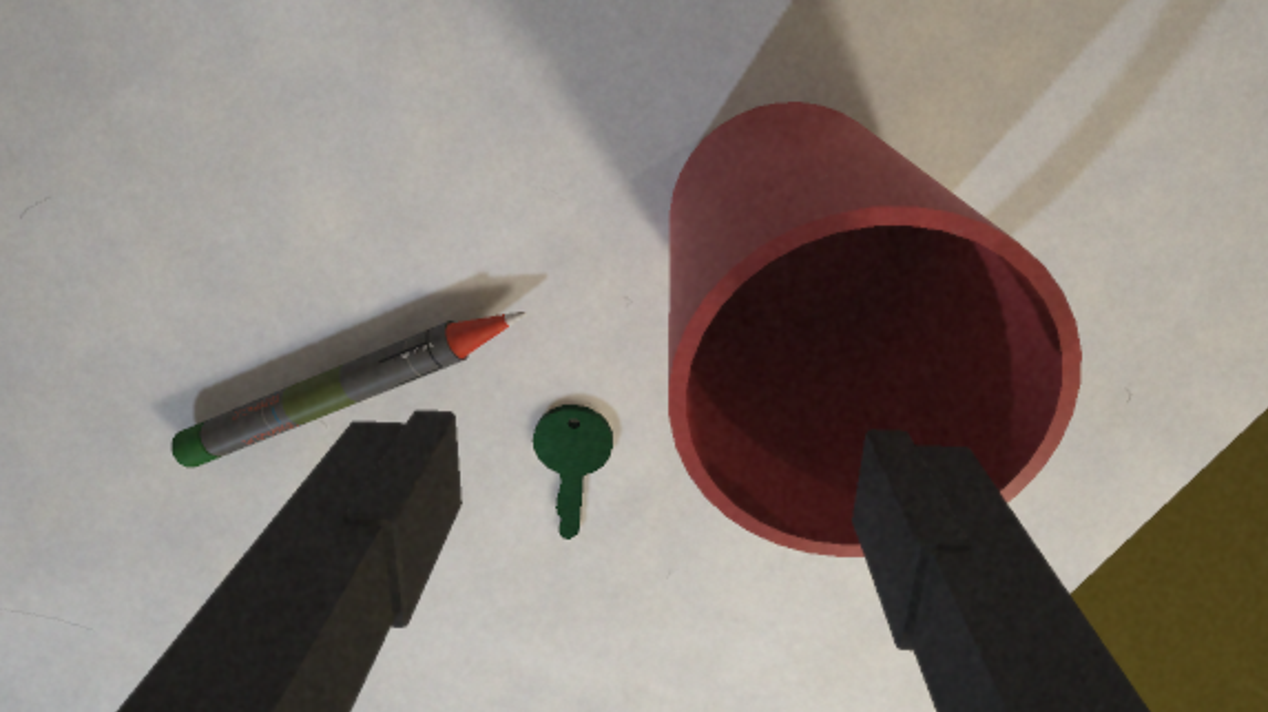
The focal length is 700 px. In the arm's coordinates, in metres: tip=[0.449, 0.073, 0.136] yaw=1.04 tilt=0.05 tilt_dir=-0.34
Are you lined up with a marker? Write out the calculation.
Marker: at (337, 388)
Going straight down, the gripper lands at: (664, 241)
Offset right in the picture ≈ -0.099 m
Offset up in the picture ≈ -0.048 m
Picture right, in the arm's axes = (cos(yaw), sin(yaw)) = (cos(1.04), sin(1.04)) = (0.506, 0.862)
Picture up, in the arm's axes = (-sin(yaw), cos(yaw)) = (-0.862, 0.506)
Move = offset right * picture right + offset up * picture up = -0.099 * (0.506, 0.862) + (-0.048) * (-0.862, 0.506) = (-0.009, -0.110) m
New position = tip + move = (0.449, 0.073) + (-0.009, -0.110) = (0.440, -0.037) m
Length of the move = sqrt((-0.009)^2 + (-0.110)^2) = 0.110 m
Lined up (within 0.02 m)? 0.110 >= 0.02, so no
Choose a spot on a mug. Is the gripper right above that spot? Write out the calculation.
Mug: at (848, 326)
Going straight down, the gripper lands at: (664, 241)
Offset right in the picture ≈ 0.054 m
Offset up in the picture ≈ -0.016 m
Picture right, in the arm's axes = (cos(yaw), sin(yaw)) = (cos(1.04), sin(1.04)) = (0.506, 0.862)
Picture up, in the arm's axes = (-sin(yaw), cos(yaw)) = (-0.862, 0.506)
Move = offset right * picture right + offset up * picture up = 0.054 * (0.506, 0.862) + (-0.016) * (-0.862, 0.506) = (0.041, 0.038) m
New position = tip + move = (0.449, 0.073) + (0.041, 0.038) = (0.490, 0.111) m
Length of the move = sqrt(0.041^2 + 0.038^2) = 0.056 m
Lined up (within 0.02 m)? 0.056 >= 0.02, so no
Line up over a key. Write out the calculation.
Key: at (572, 456)
Going straight down, the gripper lands at: (664, 241)
Offset right in the picture ≈ -0.028 m
Offset up in the picture ≈ -0.078 m
Picture right, in the arm's axes = (cos(yaw), sin(yaw)) = (cos(1.04), sin(1.04)) = (0.506, 0.862)
Picture up, in the arm's axes = (-sin(yaw), cos(yaw)) = (-0.862, 0.506)
Move = offset right * picture right + offset up * picture up = -0.028 * (0.506, 0.862) + (-0.078) * (-0.862, 0.506) = (0.053, -0.064) m
New position = tip + move = (0.449, 0.073) + (0.053, -0.064) = (0.502, 0.009) m
Length of the move = sqrt(0.053^2 + (-0.064)^2) = 0.083 m
Lined up before moving (within 0.02 m)? 0.083 >= 0.02, so no
